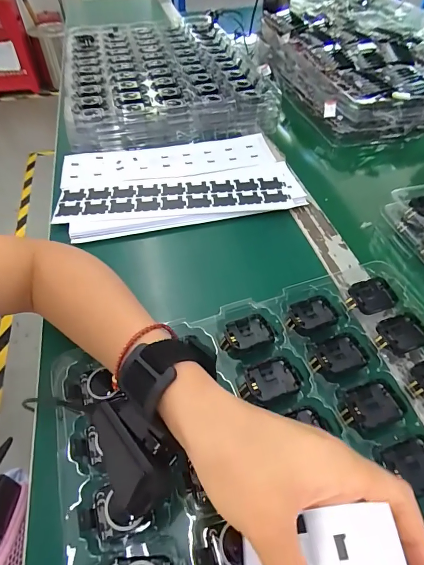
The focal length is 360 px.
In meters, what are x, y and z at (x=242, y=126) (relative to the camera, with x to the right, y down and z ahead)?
(0.050, -0.251, 0.578)

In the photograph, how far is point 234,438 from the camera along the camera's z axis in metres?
0.165

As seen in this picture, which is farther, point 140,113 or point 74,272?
point 140,113

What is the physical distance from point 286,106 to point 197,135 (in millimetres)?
231

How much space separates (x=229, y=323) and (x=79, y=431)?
0.150m

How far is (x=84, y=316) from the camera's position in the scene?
0.910ft

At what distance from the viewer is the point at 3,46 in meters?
2.043

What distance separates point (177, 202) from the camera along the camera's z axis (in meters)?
0.463

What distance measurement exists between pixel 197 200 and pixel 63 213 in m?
0.169

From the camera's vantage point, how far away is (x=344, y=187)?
2.308 ft

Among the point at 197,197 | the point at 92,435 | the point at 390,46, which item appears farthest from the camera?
the point at 390,46

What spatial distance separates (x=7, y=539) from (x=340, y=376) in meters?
0.299

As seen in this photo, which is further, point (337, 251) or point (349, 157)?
point (349, 157)

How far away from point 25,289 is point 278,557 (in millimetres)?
238

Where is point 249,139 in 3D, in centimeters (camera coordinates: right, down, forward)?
(6.0, -23.0, 57.6)

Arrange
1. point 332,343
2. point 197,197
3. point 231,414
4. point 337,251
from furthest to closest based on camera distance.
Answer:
point 197,197
point 337,251
point 332,343
point 231,414

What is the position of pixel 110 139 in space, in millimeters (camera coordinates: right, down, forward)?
(-154, -217, 543)

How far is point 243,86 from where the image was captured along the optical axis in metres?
0.641

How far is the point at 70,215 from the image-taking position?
0.444 meters

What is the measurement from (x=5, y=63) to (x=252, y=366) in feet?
8.646

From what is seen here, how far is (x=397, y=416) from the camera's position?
27.3cm

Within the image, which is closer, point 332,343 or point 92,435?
point 92,435

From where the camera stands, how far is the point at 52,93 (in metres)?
2.262
